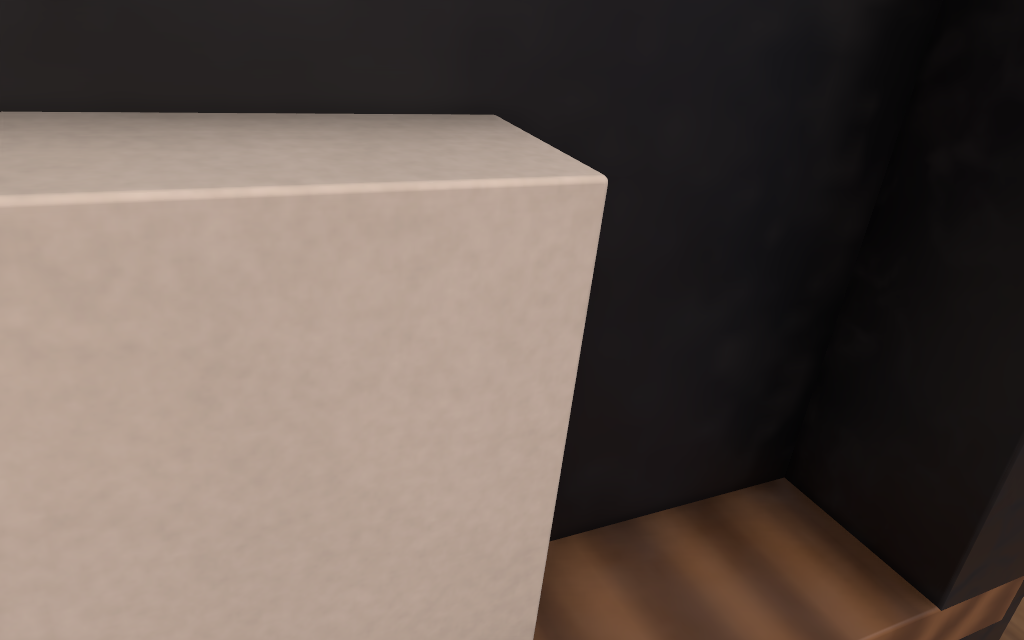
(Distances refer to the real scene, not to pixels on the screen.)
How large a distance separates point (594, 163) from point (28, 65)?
0.17m

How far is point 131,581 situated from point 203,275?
8.4 centimetres

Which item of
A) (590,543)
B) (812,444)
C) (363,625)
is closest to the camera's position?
(363,625)

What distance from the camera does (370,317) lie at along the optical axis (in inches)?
7.13

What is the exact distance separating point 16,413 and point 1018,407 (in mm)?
342

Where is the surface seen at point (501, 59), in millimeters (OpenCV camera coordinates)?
(-3, -84, 240)

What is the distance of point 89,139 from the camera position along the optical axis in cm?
17.5

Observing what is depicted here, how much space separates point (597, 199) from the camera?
19.5 cm

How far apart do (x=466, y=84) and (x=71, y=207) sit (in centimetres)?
13.0

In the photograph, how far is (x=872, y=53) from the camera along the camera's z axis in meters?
0.31

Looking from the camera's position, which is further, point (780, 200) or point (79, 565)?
point (780, 200)

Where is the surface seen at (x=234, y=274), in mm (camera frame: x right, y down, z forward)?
(-60, -10, 162)

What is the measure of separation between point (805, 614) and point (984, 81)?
0.779 feet

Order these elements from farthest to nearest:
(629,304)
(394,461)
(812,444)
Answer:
(812,444), (629,304), (394,461)

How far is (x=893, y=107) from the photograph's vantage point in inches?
12.94

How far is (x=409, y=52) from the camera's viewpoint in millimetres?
227

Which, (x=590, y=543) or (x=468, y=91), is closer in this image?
(x=468, y=91)

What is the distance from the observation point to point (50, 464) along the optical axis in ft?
0.53

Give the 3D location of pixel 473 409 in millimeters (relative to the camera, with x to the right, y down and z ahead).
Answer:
(-11, 25, 208)

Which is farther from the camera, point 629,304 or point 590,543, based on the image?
point 590,543

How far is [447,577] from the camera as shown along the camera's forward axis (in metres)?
0.23

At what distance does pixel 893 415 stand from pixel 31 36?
36.4 centimetres

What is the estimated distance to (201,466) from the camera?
179mm
